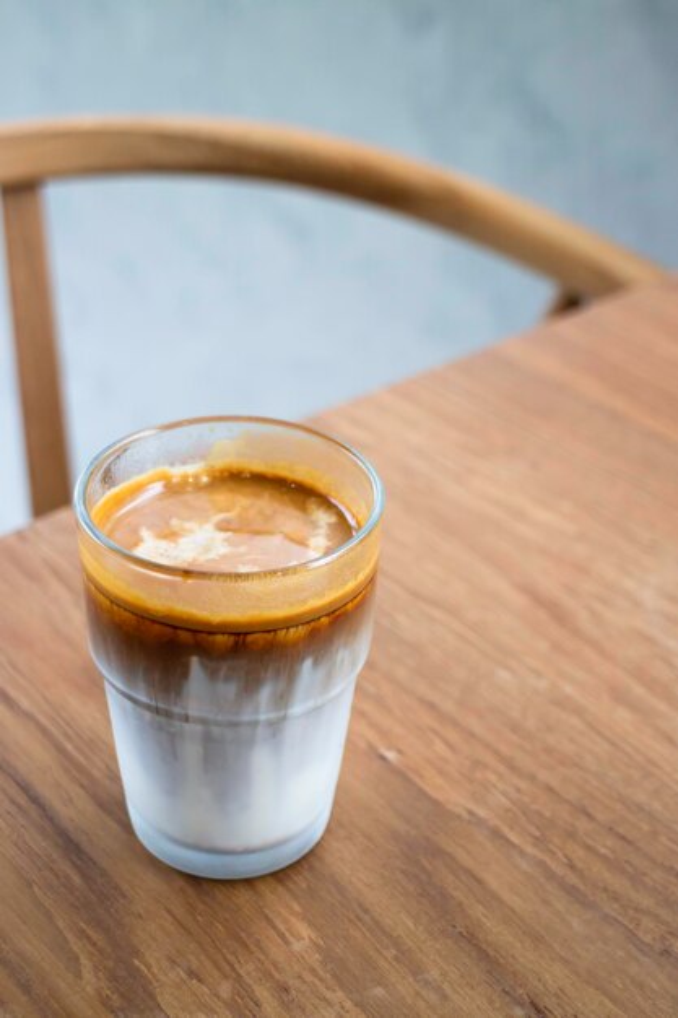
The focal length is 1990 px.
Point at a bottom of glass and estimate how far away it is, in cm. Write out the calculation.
Location: (228, 859)
Edge pixels: (143, 846), (309, 851)
Size in pixels = √((309 - 143)² + (851 - 846)²) = 166 px
Physical size ≈ 4.8 cm
Depth = focal length · physical size / size in pixels = 1990 · 4.8 / 166 = 57.5 cm
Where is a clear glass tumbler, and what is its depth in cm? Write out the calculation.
Location: (231, 656)
Edge pixels: (225, 877), (238, 418)
Size in pixels = √((238 - 225)² + (877 - 418)²) = 459 px
Physical size ≈ 12.8 cm
Depth = focal length · physical size / size in pixels = 1990 · 12.8 / 459 = 55.5 cm
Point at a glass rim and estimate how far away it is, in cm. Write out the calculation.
Location: (207, 573)
Edge pixels: (73, 498), (382, 501)
Size in pixels = √((382 - 73)² + (501 - 498)²) = 309 px
Physical size ≈ 8.5 cm
Depth = focal length · physical size / size in pixels = 1990 · 8.5 / 309 = 54.7 cm
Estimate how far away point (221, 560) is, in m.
0.551
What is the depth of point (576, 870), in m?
0.590
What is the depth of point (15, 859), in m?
0.581
